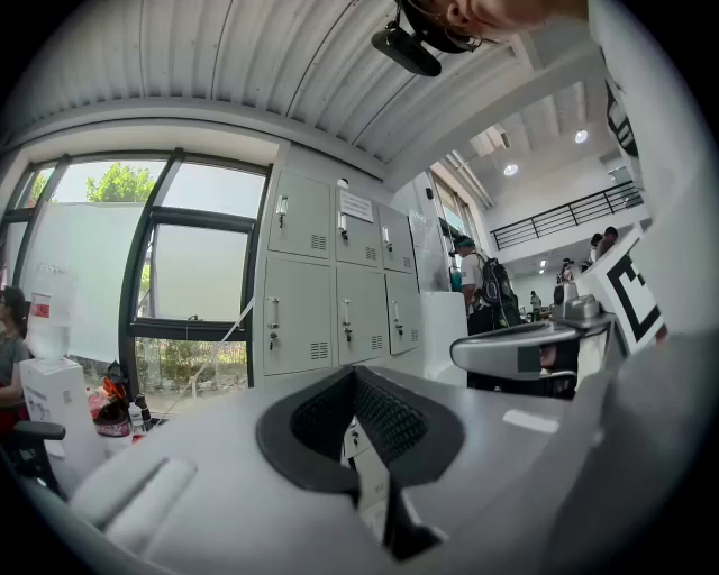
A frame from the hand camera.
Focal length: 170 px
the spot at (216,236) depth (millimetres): 1064
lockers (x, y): (336,281)
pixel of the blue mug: Not in the image.
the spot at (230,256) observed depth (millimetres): 1119
